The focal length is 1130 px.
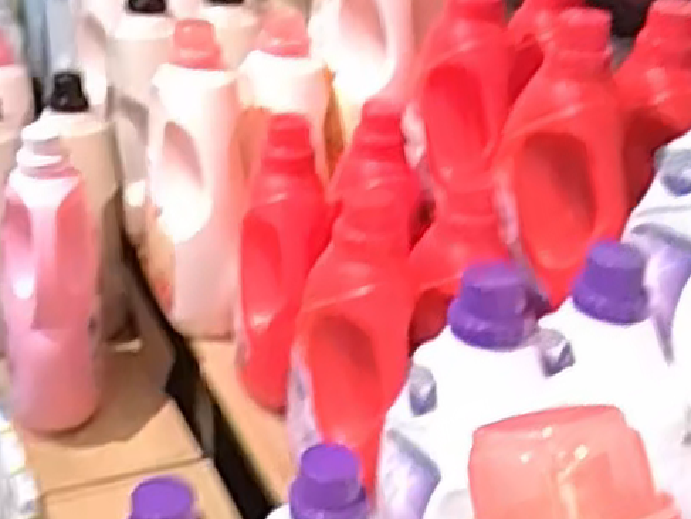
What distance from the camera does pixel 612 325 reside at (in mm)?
944

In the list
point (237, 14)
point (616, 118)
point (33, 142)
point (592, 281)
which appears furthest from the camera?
point (237, 14)

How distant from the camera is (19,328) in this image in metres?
1.51

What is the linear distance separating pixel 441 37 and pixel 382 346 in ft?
1.45

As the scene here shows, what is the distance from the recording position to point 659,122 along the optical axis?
118.9 cm

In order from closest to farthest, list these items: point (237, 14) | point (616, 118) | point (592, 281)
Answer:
1. point (592, 281)
2. point (616, 118)
3. point (237, 14)

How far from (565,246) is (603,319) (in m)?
0.25

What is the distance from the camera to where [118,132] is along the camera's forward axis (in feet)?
5.82

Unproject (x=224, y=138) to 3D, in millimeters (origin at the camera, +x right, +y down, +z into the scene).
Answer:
(-170, -171, 1580)

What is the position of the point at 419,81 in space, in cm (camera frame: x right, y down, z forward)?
(9.4, -22.7, 143.4)

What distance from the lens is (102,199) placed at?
181.5 cm

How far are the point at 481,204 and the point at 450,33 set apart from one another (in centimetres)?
30.0

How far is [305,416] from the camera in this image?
3.873 feet

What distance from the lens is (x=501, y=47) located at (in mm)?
1334

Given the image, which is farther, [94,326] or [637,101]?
[94,326]

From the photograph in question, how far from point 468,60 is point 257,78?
346 mm

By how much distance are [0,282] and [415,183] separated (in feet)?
2.01

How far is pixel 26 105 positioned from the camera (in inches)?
81.63

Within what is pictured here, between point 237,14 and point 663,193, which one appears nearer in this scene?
point 663,193

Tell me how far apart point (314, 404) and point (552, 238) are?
0.30 meters

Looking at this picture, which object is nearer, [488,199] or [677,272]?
[677,272]

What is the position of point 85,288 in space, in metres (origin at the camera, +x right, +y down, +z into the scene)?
(-0.346, 0.039, 1.494)

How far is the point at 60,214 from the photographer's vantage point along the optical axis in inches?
58.52
